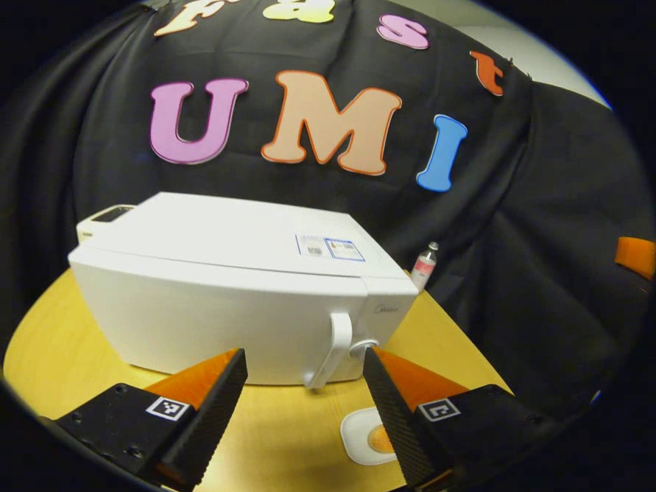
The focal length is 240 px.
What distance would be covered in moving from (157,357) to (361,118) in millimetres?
702

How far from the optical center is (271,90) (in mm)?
462

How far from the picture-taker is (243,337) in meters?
0.216

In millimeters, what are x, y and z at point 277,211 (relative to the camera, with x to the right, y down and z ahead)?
(-82, -65, 378)

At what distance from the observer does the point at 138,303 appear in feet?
0.553

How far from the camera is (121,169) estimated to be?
0.464m

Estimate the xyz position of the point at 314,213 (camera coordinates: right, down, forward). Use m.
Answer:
(-0.023, -0.066, 0.412)

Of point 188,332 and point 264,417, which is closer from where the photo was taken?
point 188,332

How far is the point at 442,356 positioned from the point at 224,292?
0.484 metres

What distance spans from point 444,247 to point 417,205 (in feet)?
0.717

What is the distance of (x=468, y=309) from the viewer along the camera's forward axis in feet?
2.747

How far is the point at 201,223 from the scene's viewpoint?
272 millimetres

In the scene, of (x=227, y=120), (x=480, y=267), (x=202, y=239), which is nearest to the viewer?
(x=202, y=239)

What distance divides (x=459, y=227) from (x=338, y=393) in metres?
0.719

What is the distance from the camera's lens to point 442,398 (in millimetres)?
73

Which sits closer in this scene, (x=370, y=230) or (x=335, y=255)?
(x=335, y=255)

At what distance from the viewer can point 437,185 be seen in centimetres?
66.2

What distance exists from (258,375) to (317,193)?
1.692ft

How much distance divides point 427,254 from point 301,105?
0.555 m

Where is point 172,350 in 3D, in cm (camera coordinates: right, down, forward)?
(-18.4, 14.3, 21.1)

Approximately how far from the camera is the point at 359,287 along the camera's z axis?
222 millimetres

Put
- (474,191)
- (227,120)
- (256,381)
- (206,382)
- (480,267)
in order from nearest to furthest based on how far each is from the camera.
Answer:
(206,382) → (256,381) → (227,120) → (474,191) → (480,267)

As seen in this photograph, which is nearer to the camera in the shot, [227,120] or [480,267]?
[227,120]
